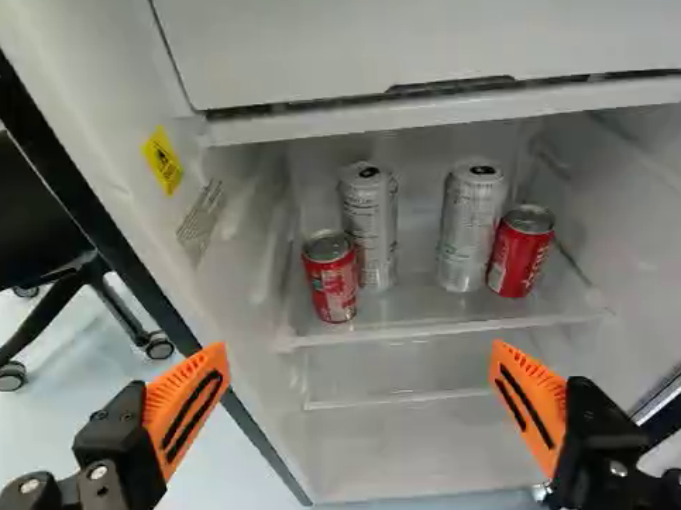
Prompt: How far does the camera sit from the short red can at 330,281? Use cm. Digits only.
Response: 36.3

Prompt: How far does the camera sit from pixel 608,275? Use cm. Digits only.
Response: 37.8

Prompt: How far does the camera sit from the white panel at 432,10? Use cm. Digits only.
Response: 19.5

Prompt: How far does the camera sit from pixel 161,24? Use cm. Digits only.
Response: 19.8

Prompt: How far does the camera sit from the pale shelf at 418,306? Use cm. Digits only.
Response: 42.0

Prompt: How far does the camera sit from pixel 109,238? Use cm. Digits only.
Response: 19.2

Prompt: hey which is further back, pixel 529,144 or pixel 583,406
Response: pixel 529,144

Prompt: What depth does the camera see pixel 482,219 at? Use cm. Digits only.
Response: 34.7

